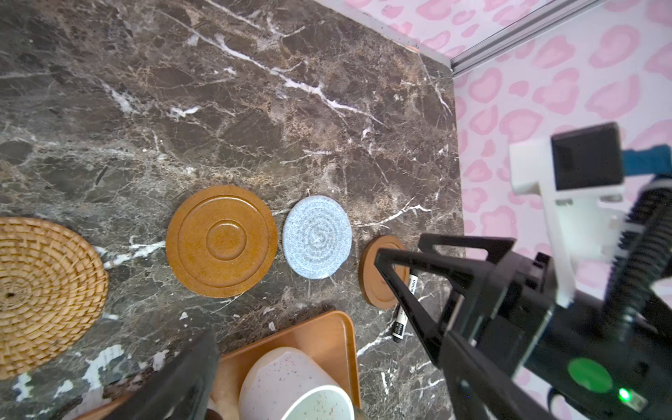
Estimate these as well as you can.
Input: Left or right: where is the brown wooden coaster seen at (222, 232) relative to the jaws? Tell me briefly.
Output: Left!
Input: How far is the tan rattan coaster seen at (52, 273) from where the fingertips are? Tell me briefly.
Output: About 9.0 inches straight-line.
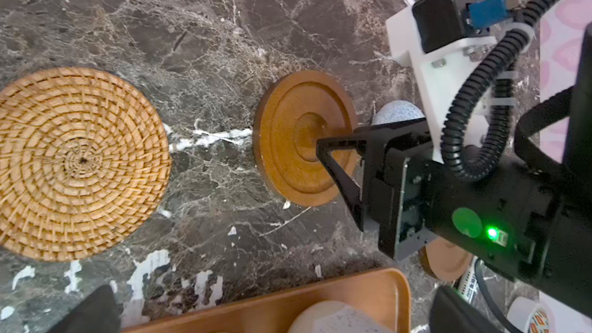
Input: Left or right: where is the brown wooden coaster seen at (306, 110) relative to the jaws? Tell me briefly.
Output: Right!
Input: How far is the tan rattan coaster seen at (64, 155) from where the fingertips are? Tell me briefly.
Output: About 6.1 inches straight-line.
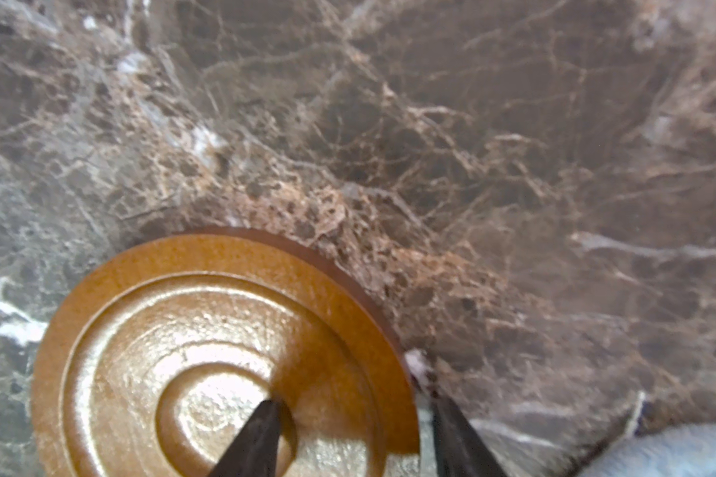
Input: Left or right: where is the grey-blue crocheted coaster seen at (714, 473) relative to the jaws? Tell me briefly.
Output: Right!
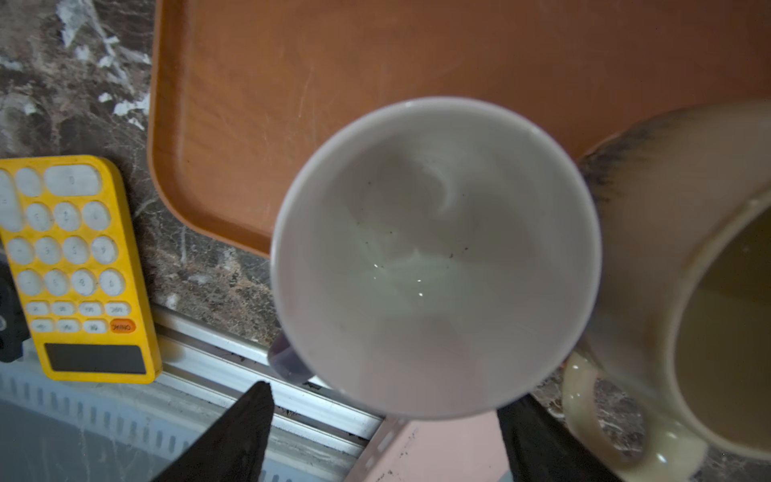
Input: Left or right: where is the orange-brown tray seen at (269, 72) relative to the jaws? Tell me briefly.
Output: Left!
